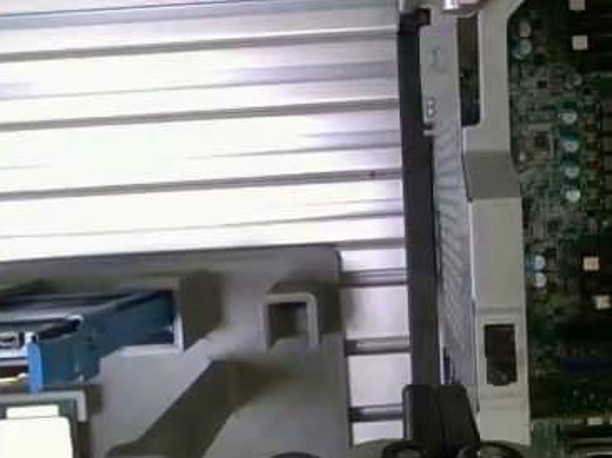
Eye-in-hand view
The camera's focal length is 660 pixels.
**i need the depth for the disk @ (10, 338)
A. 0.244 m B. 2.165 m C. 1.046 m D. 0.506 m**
A. 0.244 m

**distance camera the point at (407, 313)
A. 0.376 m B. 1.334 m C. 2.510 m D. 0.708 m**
A. 0.376 m

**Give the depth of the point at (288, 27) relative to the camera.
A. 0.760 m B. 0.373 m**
B. 0.373 m

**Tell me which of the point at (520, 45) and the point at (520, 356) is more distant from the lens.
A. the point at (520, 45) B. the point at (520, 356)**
A. the point at (520, 45)

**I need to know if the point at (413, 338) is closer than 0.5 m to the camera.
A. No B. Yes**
B. Yes

